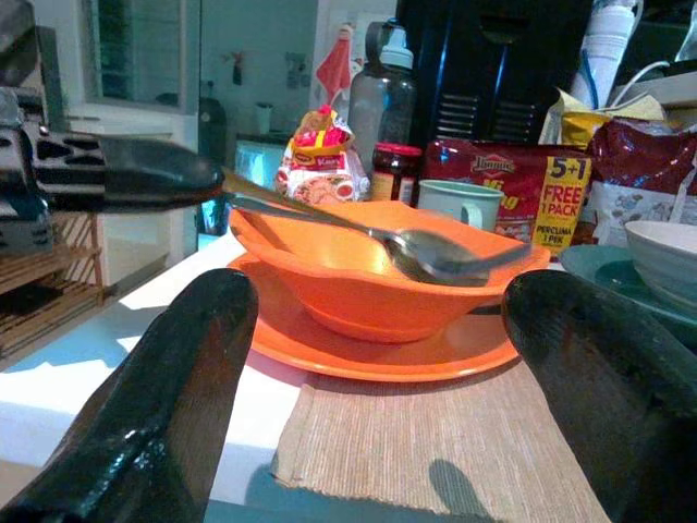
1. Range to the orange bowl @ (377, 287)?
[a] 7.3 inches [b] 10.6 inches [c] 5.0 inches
a
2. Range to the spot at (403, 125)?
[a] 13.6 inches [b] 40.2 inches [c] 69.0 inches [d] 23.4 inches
d
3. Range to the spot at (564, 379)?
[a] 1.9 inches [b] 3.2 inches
b
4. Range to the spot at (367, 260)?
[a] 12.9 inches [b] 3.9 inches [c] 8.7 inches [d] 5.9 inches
a
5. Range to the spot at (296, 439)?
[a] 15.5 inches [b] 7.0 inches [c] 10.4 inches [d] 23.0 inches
b
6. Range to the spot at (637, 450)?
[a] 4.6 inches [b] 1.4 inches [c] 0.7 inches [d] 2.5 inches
d
